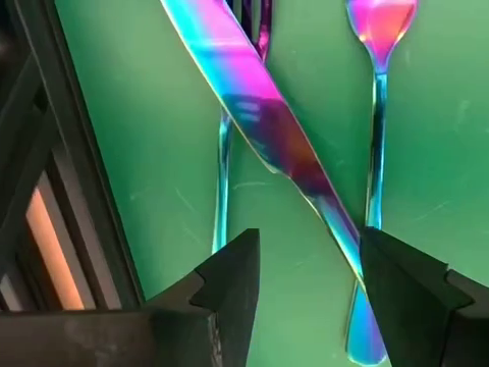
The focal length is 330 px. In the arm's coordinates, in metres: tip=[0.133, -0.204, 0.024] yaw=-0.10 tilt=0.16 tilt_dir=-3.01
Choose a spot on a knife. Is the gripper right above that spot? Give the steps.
Knife: at (276, 153)
Where the gripper would land: (313, 215)
Error right in the picture ≈ -0.015 m
Error up in the picture ≈ 0.025 m
Picture right, in the arm's axes = (cos(yaw), sin(yaw)) = (cos(-0.10), sin(-0.10)) = (0.995, -0.100)
Picture up, in the arm's axes = (-sin(yaw), cos(yaw)) = (0.100, 0.995)
Move = error right * picture right + error up * picture up = -0.015 * (0.995, -0.100) + 0.025 * (0.100, 0.995) = (-0.012, 0.026) m
Target = tip + move = (0.133, -0.204) + (-0.012, 0.026) = (0.121, -0.178) m
Distance to move = sqrt((-0.012)^2 + 0.026^2) = 0.029 m
Lined up (within 0.02 m)? 0.029 >= 0.02, so no
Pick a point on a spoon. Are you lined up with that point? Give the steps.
Spoon: at (378, 122)
Where the gripper would land: (313, 215)
Error right in the picture ≈ 0.020 m
Error up in the picture ≈ 0.036 m
Picture right, in the arm's axes = (cos(yaw), sin(yaw)) = (cos(-0.10), sin(-0.10)) = (0.995, -0.100)
Picture up, in the arm's axes = (-sin(yaw), cos(yaw)) = (0.100, 0.995)
Move = error right * picture right + error up * picture up = 0.020 * (0.995, -0.100) + 0.036 * (0.100, 0.995) = (0.024, 0.034) m
Target = tip + move = (0.133, -0.204) + (0.024, 0.034) = (0.157, -0.170) m
Distance to move = sqrt(0.024^2 + 0.034^2) = 0.042 m
Lined up (within 0.02 m)? 0.042 >= 0.02, so no
